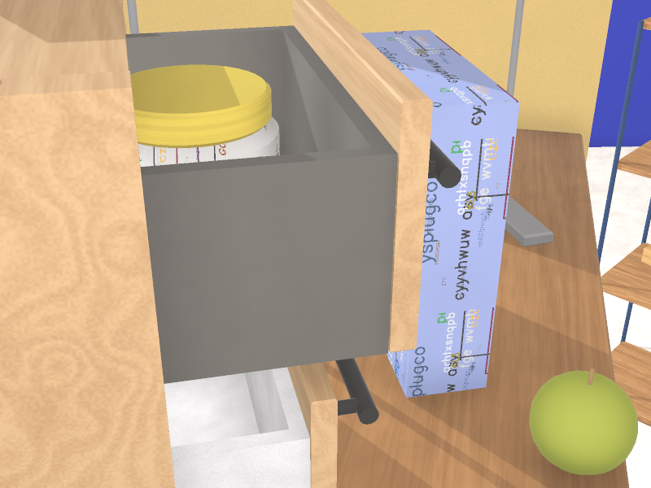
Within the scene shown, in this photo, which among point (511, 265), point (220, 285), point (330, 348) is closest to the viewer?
point (220, 285)

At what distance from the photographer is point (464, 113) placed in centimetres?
48.0

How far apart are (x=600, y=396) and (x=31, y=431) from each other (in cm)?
32.2

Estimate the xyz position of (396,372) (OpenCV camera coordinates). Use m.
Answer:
(0.050, 0.090, 0.591)

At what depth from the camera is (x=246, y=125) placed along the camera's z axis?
1.156 ft

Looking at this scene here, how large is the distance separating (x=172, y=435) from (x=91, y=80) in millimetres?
299

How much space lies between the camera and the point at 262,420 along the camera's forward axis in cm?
48.5

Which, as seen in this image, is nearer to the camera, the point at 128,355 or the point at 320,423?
the point at 128,355

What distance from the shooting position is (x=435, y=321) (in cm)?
54.6

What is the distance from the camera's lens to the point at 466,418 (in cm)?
55.4

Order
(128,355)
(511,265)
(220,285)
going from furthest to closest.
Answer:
(511,265) → (220,285) → (128,355)

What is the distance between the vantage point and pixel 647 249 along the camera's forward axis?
173.7 cm

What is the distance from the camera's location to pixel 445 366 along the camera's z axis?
1.856 feet

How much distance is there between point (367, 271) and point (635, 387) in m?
1.626

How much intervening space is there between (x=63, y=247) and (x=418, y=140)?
13.3 centimetres

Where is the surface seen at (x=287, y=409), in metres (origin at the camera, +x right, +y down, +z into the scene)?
(-0.018, 0.077, 0.392)

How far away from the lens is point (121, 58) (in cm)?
28.3

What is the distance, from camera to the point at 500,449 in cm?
52.8

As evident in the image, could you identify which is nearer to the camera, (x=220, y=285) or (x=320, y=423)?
(x=220, y=285)

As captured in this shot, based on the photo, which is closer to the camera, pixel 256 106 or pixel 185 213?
pixel 185 213

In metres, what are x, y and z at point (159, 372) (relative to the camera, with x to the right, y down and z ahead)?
(-0.060, 0.047, 0.305)

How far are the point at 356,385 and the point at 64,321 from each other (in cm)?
20.5

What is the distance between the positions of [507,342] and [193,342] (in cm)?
35.3
